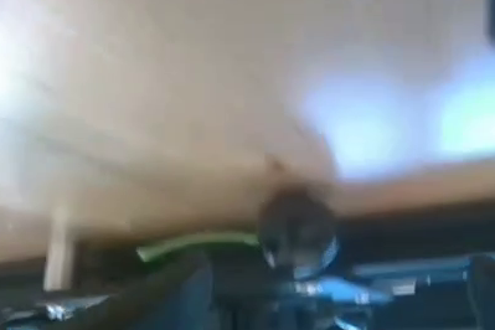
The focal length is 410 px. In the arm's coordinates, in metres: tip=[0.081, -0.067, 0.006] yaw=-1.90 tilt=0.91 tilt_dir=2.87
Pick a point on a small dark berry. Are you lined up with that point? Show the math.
Small dark berry: at (298, 232)
Spot straight below the gripper: (337, 217)
Gap right in the image ≈ -0.011 m
Gap up in the image ≈ -0.001 m
Image right, in the arm's axes = (cos(yaw), sin(yaw)) = (cos(-1.90), sin(-1.90)) = (-0.323, -0.946)
Image up, in the arm's axes = (-sin(yaw), cos(yaw)) = (0.946, -0.323)
Move = gap right * image right + gap up * image up = -0.011 * (-0.323, -0.946) + (-0.001) * (0.946, -0.323) = (0.003, 0.011) m
Goal = tip + move = (0.081, -0.067) + (0.003, 0.011) = (0.084, -0.056) m
Distance to move = sqrt(0.003^2 + 0.011^2) = 0.011 m
Lined up (within 0.02 m)? 0.011 < 0.02, so yes
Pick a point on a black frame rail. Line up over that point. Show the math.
Black frame rail: at (402, 271)
Spot straight below the gripper: (337, 217)
Gap right in the image ≈ 0.026 m
Gap up in the image ≈ -0.038 m
Image right, in the arm's axes = (cos(yaw), sin(yaw)) = (cos(-1.90), sin(-1.90)) = (-0.323, -0.946)
Image up, in the arm's axes = (-sin(yaw), cos(yaw)) = (0.946, -0.323)
Move = gap right * image right + gap up * image up = 0.026 * (-0.323, -0.946) + (-0.038) * (0.946, -0.323) = (-0.044, -0.012) m
Goal = tip + move = (0.081, -0.067) + (-0.044, -0.012) = (0.037, -0.079) m
Distance to move = sqrt((-0.044)^2 + (-0.012)^2) = 0.046 m
Already lined up (within 0.02 m)? 0.046 >= 0.02, so no
